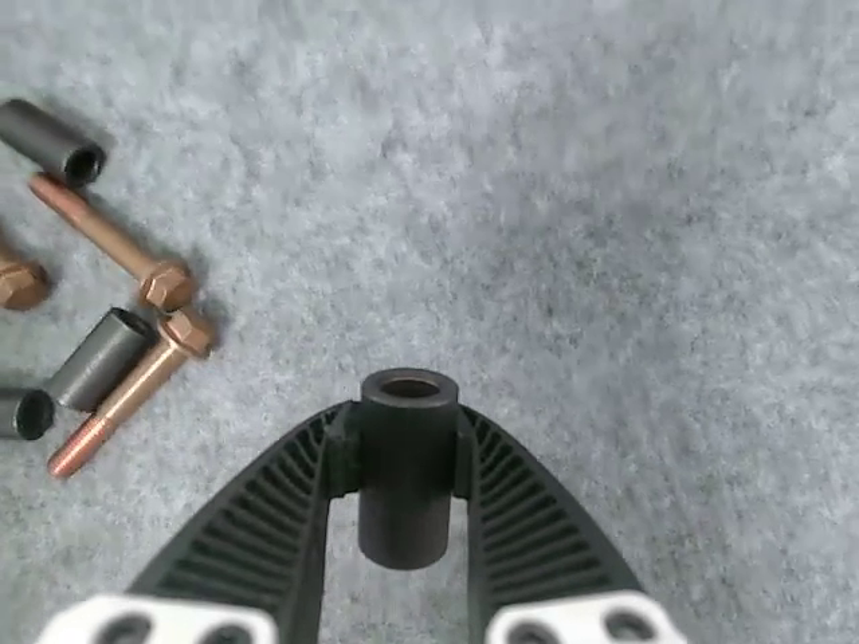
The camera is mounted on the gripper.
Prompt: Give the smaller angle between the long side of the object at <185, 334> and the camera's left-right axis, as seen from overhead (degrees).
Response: 40

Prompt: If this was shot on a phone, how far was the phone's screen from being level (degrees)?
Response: 7

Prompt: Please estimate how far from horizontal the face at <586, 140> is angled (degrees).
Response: 0

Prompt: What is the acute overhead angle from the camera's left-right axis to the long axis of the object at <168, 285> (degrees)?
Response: 41

